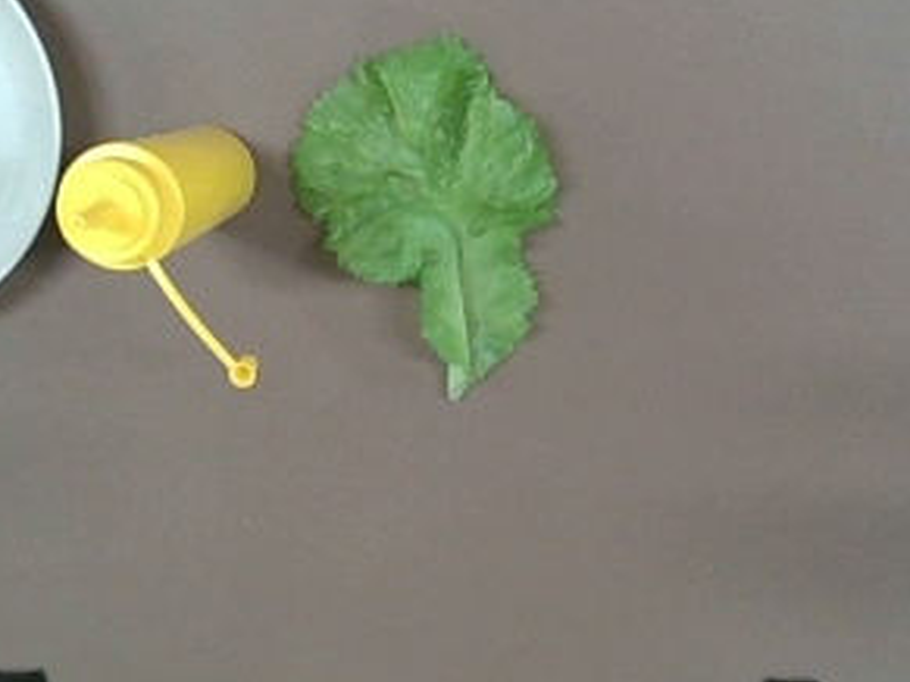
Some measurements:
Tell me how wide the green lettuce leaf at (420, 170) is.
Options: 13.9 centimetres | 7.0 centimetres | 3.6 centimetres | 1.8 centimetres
13.9 centimetres
